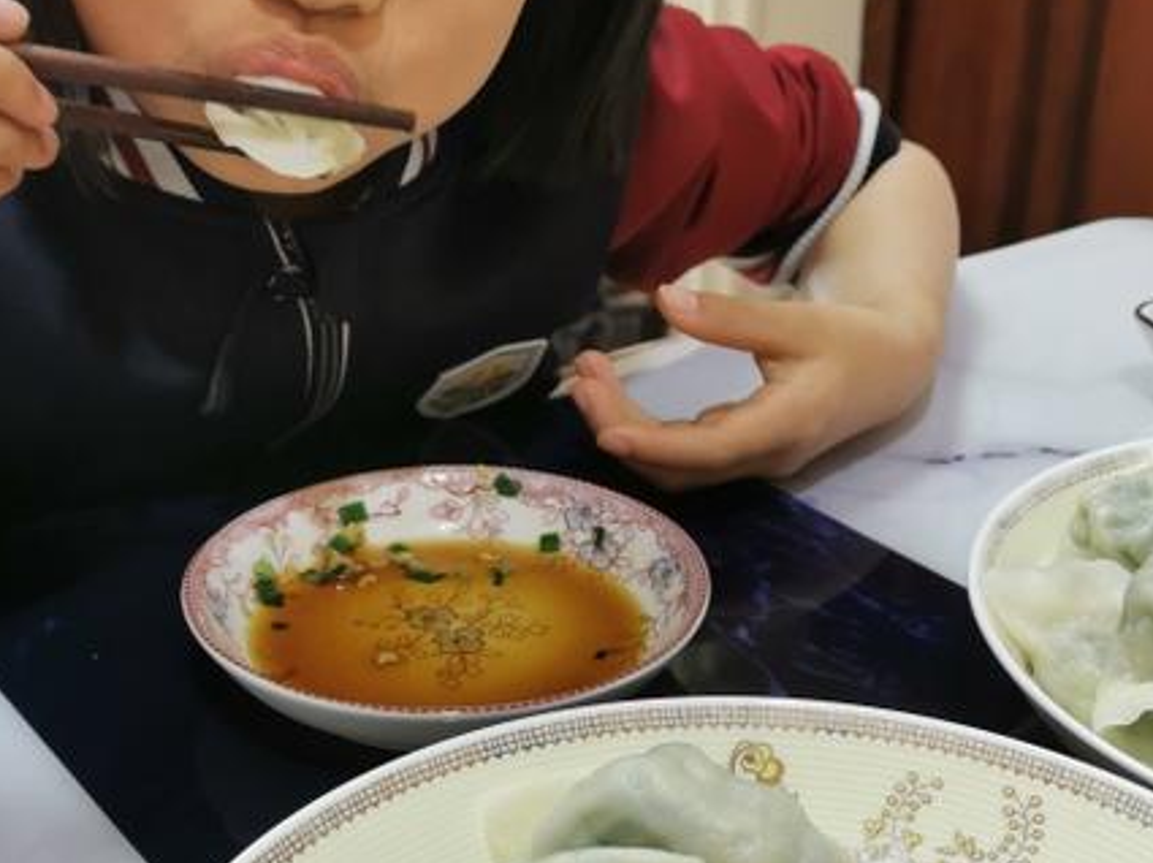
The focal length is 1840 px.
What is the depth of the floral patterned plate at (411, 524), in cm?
40.3
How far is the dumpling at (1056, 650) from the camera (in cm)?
36.7
